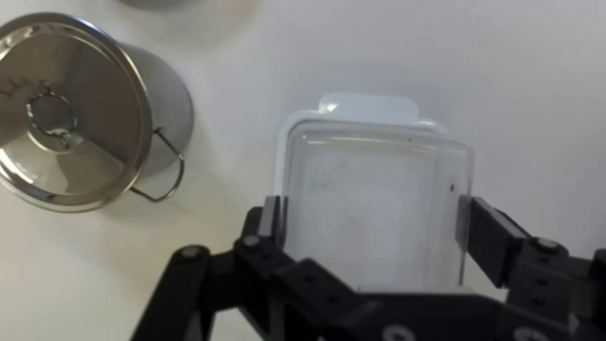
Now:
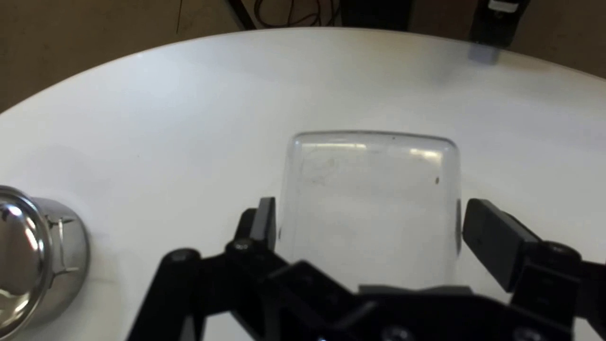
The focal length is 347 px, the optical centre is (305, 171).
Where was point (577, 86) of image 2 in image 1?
out of view
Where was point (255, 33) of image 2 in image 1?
out of view
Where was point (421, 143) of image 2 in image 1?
moved
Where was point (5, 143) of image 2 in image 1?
out of view
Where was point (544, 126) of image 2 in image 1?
out of view
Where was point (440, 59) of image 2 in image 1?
out of view
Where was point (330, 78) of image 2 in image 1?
out of view
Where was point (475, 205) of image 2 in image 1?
on the gripper
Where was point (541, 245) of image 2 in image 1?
on the gripper
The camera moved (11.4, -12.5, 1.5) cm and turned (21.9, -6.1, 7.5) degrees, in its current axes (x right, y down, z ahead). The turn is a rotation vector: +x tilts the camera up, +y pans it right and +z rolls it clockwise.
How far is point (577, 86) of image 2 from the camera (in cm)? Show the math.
In image 1: out of view, so can't triangulate
Depth ≈ 20.7 cm
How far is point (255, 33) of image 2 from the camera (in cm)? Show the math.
In image 1: out of view, so can't triangulate
Depth ≈ 26.4 cm
